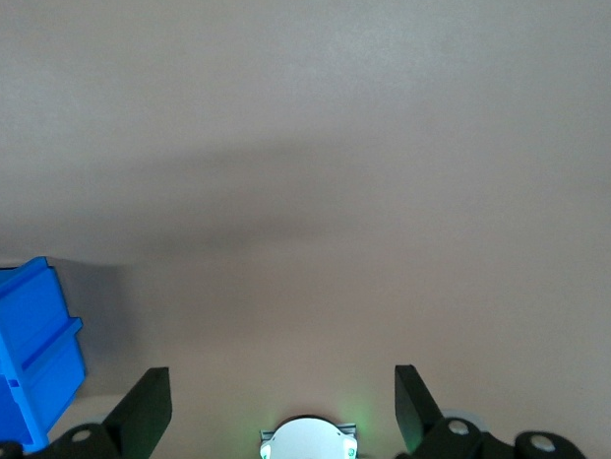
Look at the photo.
1. Using depth, how far is the spot at pixel (231, 100) from the spot at pixel (374, 391)?
~22.1 in
2. What's the distance to the spot at pixel (176, 249) from the camera position?
About 24.1 in from the camera.
3. Which is nearer in depth, the spot at pixel (244, 433) or the spot at pixel (231, 100)?
The spot at pixel (231, 100) is nearer.
4. Which one is farther, camera-wise: the spot at pixel (566, 95) or the spot at pixel (302, 350)?
The spot at pixel (302, 350) is farther.
5. Does the spot at pixel (312, 56) or the spot at pixel (374, 391) sit farther from the camera?
The spot at pixel (374, 391) is further.
6. What's the straight distance from the spot at pixel (312, 56) over to the spot at pixel (176, 249)?
About 14.0 in.
7. Work out how far the spot at pixel (244, 433) is from the spot at pixel (566, 95).
31.3 in
